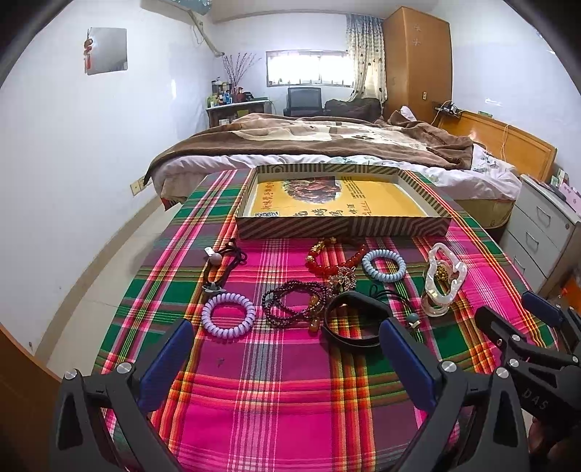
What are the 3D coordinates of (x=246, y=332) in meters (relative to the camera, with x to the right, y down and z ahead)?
(-0.038, 0.071, 0.191)

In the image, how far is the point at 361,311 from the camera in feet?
0.670

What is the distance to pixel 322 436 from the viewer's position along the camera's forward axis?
117mm

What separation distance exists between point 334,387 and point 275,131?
1.192 meters

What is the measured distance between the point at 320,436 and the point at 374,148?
1.098 m

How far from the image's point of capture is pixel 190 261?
271 mm

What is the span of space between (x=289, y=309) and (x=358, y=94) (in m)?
3.031

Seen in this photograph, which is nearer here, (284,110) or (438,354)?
(438,354)

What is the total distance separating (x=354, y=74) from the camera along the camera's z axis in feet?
6.722

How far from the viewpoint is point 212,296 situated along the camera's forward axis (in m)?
0.225

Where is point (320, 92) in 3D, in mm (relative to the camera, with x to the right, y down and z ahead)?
(424, -2096, 2313)

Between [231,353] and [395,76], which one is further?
[395,76]

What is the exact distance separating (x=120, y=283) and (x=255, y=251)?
1074 mm

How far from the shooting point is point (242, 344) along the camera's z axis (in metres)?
0.182

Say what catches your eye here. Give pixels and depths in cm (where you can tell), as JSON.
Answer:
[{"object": "black band", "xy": [354, 322]}, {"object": "plaid cloth", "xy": [275, 391], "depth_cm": 14.7}, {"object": "striped tray", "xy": [341, 226], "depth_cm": 28.6}]

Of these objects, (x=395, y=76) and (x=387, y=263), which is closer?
(x=387, y=263)

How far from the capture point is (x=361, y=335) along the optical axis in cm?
18.4

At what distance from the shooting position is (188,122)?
1853mm
